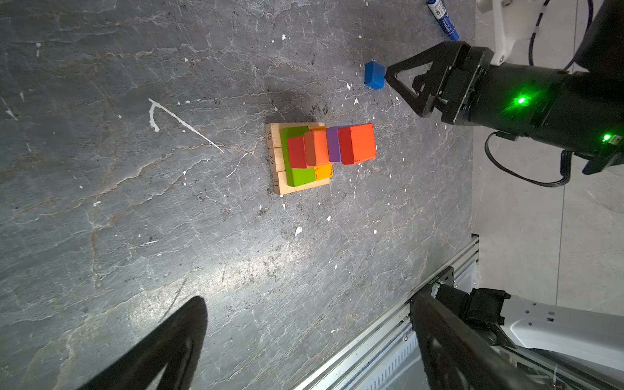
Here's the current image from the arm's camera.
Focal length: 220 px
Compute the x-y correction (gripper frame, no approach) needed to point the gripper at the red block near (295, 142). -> Left 0.013 meters, up 0.025 meters
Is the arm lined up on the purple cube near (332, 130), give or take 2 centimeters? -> No
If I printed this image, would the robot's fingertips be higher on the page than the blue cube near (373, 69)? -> No
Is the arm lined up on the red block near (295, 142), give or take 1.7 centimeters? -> No
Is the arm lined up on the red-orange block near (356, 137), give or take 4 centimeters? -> No
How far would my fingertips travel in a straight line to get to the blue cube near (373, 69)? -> Around 0.329 meters
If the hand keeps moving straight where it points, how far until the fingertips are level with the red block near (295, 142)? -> Around 0.150 meters
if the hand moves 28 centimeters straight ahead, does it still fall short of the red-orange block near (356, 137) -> No
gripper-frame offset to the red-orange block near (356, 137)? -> Right 0.039 meters, up 0.039 meters, forward 0.118 meters
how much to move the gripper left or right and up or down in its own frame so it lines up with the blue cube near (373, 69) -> Right 0.097 meters, up 0.084 meters
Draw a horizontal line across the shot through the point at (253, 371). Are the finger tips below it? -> No
